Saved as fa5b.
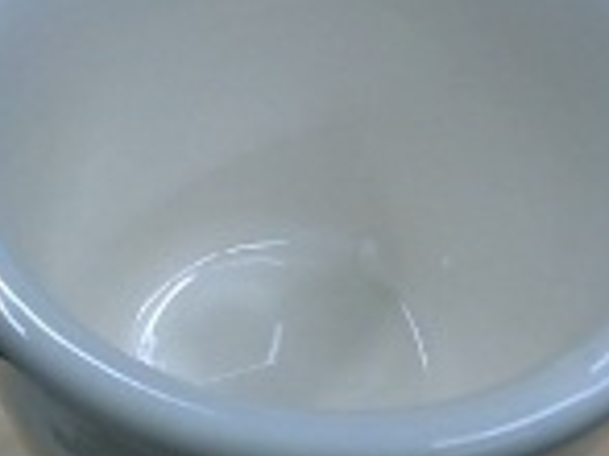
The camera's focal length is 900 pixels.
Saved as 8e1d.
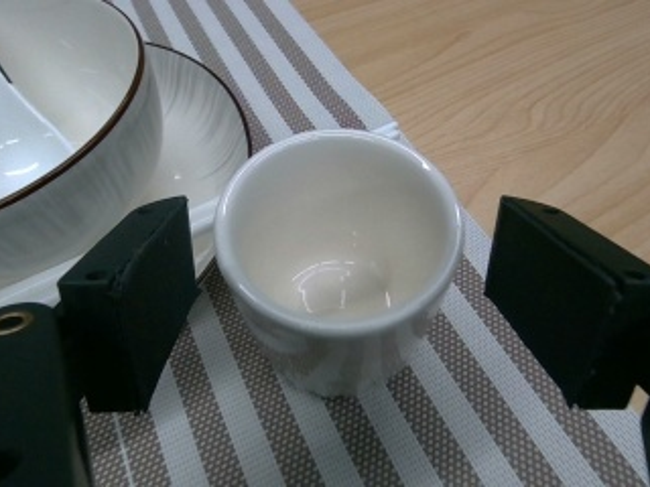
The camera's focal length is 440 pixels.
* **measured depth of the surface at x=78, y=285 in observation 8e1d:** 7 centimeters
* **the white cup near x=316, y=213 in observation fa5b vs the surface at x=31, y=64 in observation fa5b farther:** the white cup near x=316, y=213 in observation fa5b
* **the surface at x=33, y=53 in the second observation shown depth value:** 17 centimeters
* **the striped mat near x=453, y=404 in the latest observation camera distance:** 16 centimeters
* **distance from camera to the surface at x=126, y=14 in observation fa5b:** 10 centimeters
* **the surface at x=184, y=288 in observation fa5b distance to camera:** 13 centimeters
